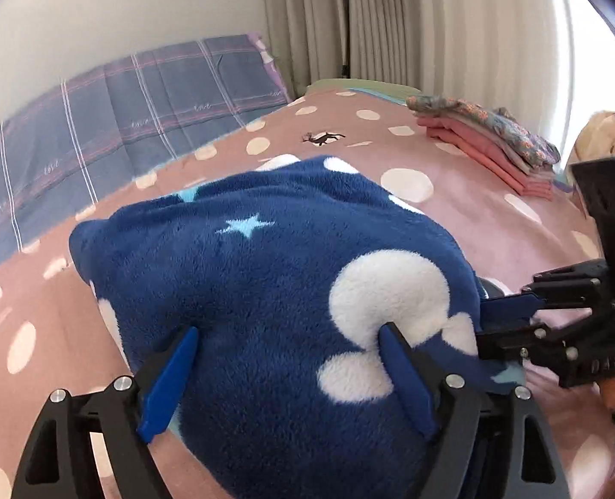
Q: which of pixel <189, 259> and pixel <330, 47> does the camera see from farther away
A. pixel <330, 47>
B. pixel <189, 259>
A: A
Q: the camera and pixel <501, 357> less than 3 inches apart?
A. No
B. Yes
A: A
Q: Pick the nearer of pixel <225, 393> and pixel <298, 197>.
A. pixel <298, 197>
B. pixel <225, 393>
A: B
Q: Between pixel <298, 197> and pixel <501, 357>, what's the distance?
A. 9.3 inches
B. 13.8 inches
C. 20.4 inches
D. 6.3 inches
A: D
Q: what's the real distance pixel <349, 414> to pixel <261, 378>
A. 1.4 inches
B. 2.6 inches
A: A
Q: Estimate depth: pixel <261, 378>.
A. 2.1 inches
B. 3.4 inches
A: B
